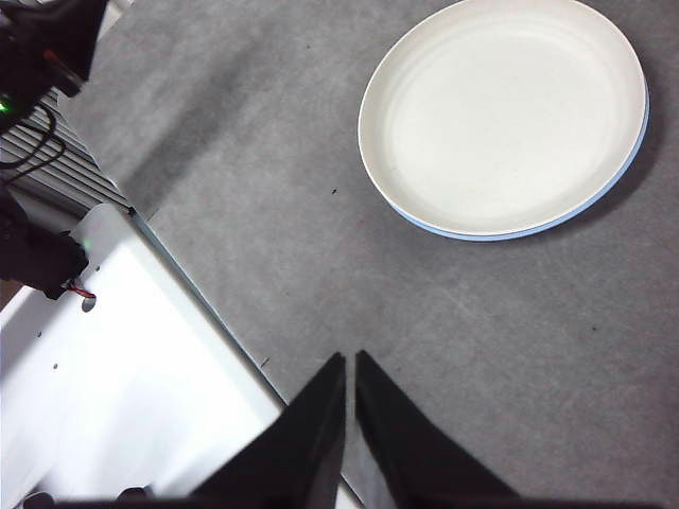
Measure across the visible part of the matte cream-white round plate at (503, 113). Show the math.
True size ≈ 20.6 cm
Opposite edges: (358, 120), (647, 120)
Apparent size = 647 - 358 = 289 px
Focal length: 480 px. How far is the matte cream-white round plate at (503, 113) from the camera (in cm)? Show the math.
Distance from the camera = focal length * true size / apparent size = 480 * 20.6 / 289 = 34.2 cm
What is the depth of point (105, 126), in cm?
59.4
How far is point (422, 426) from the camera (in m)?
0.08
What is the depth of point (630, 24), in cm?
36.9
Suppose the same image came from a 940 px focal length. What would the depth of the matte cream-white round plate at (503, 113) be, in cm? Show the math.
Distance from the camera = focal length * true size / apparent size = 940 * 20.6 / 289 = 67.0 cm
